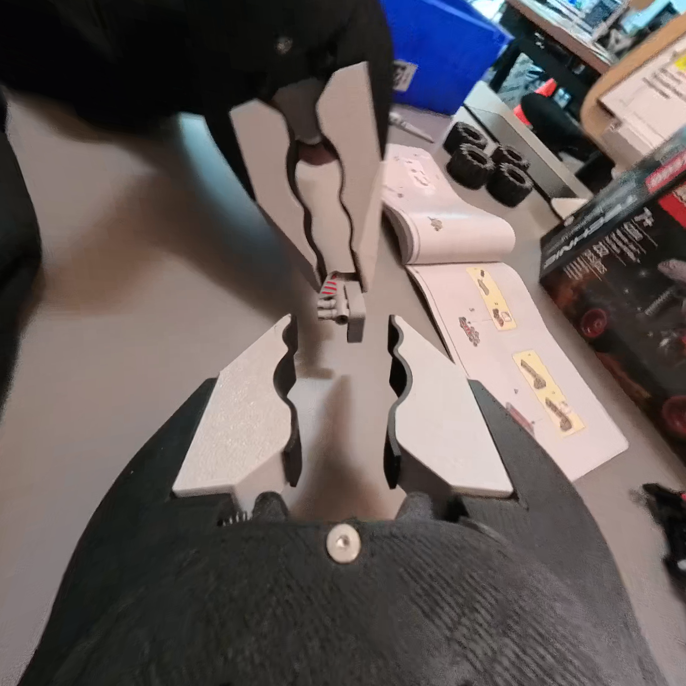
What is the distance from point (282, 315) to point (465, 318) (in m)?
0.151

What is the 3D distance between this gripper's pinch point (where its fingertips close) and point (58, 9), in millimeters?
242

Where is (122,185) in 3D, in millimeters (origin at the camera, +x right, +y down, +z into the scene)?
(-151, -108, 197)

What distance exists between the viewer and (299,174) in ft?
0.877

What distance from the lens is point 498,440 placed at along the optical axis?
7.2cm

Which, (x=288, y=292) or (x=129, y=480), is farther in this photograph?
(x=288, y=292)

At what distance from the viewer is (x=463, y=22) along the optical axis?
1.162ft

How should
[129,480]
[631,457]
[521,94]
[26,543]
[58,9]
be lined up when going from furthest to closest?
[521,94] → [631,457] → [58,9] → [26,543] → [129,480]

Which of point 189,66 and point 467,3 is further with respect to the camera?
point 467,3

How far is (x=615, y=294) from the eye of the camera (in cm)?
25.9

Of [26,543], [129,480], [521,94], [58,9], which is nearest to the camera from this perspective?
[129,480]

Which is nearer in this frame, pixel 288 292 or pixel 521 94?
pixel 288 292

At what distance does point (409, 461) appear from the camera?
6.9cm

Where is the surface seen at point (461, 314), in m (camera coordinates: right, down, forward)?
(0.099, -0.023, 0.240)

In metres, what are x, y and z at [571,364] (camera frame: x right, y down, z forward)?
(0.206, 0.019, 0.259)

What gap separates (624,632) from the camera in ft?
0.143

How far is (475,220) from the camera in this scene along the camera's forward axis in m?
0.275

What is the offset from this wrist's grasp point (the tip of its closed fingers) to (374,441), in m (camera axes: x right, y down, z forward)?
(0.019, 0.072, 0.016)

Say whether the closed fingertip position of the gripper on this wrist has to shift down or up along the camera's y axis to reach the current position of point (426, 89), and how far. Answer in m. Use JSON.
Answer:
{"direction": "up", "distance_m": 0.355}

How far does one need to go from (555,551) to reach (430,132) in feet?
1.654

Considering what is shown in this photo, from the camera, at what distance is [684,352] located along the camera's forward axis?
0.229 metres

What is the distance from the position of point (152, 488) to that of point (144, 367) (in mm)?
108

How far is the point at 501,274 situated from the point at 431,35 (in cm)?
32.6

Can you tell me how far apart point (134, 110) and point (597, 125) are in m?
0.486

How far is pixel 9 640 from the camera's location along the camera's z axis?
0.096 meters

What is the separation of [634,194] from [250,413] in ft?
1.186

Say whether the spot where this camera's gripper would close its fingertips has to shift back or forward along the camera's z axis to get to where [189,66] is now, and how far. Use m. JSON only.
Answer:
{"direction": "forward", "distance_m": 0.045}
